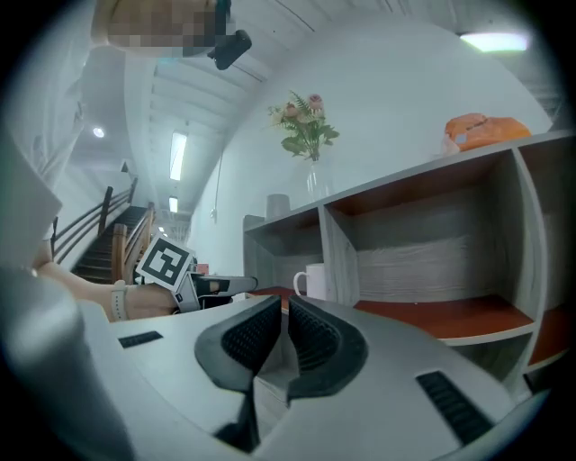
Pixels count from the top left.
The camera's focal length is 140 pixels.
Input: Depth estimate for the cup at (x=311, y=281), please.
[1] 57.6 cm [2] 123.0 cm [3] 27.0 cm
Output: [3]
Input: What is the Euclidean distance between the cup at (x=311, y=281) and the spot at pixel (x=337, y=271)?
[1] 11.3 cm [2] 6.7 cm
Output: [2]
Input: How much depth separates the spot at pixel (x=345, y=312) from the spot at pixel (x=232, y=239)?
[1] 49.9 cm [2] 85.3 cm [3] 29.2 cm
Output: [2]
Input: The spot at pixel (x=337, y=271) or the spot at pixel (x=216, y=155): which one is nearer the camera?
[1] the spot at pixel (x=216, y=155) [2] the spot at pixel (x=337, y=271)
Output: [2]
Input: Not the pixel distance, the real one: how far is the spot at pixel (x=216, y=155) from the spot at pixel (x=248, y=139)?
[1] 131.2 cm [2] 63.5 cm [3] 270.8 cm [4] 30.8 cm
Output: [1]
